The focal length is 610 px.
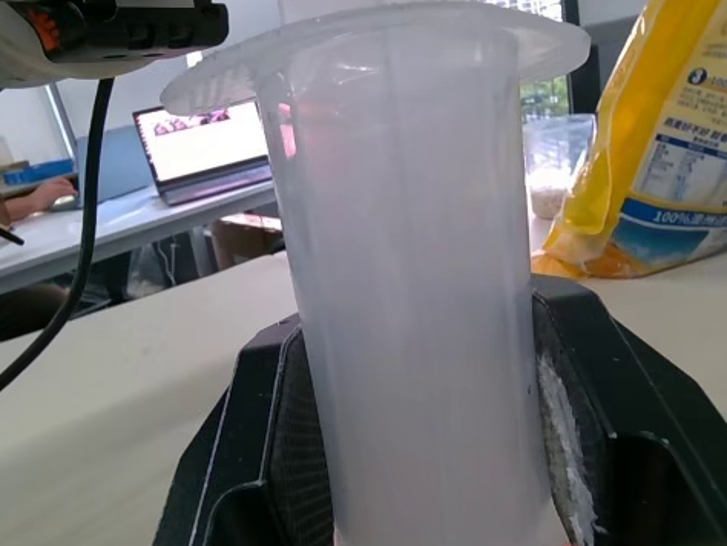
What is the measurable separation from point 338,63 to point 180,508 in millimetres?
53

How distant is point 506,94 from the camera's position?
3.11 inches

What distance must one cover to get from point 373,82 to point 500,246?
26 millimetres

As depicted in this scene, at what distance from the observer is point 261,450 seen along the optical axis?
0.211 ft

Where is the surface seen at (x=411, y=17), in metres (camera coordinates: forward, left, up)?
(0.070, -0.006, 0.029)

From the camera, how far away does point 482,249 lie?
3.00 inches

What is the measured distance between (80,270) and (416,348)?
9.14 inches

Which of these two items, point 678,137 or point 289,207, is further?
point 678,137

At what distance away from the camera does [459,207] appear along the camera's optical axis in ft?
0.246

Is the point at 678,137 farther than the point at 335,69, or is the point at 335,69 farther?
the point at 678,137

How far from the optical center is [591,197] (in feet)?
1.369

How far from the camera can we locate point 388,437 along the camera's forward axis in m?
0.078

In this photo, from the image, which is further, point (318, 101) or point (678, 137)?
point (678, 137)

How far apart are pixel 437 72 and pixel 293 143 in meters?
0.020

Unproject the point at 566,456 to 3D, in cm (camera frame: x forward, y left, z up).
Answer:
(7.1, -2.4, -2.2)

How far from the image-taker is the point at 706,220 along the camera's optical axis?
0.402 metres

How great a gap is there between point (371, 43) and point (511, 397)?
48mm

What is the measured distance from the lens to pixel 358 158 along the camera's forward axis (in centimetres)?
7.4

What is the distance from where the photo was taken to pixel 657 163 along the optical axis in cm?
38.8

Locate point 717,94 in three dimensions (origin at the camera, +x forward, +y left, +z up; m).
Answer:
(0.361, -0.209, 0.106)

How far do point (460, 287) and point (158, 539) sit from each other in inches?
1.74
